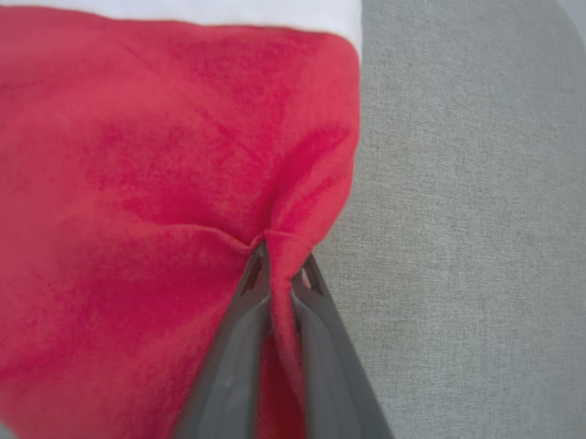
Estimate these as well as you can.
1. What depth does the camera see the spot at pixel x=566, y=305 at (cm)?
18.2 cm
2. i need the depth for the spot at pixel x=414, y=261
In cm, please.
15.9 cm
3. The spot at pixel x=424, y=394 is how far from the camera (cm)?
14.8 cm
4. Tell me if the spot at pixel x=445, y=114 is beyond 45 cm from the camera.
No
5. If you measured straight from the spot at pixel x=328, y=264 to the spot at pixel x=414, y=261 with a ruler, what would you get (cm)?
5.0 cm
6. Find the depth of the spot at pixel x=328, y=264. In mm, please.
147 mm
